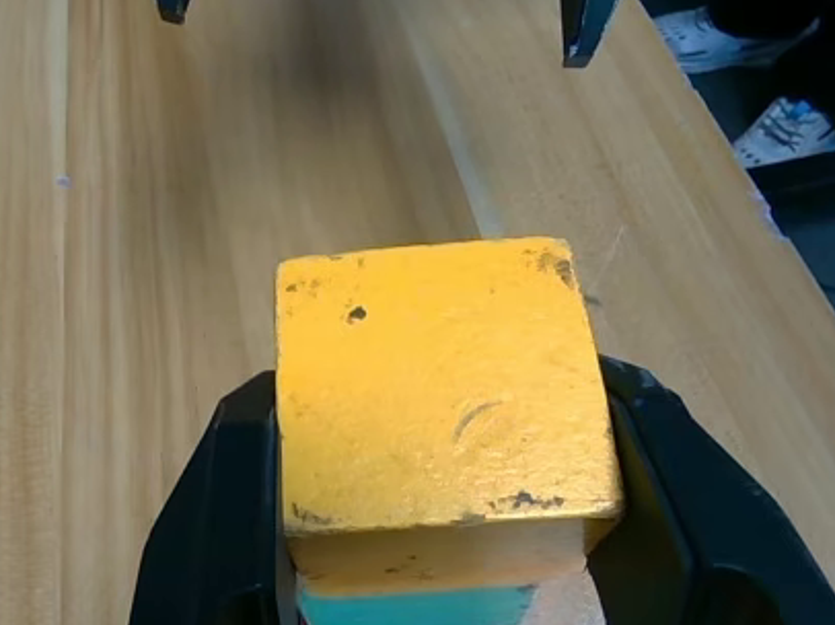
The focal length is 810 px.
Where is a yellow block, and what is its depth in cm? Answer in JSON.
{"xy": [449, 451], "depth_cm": 9.6}
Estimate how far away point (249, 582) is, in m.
0.081
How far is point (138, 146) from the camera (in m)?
0.304
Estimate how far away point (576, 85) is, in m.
0.298
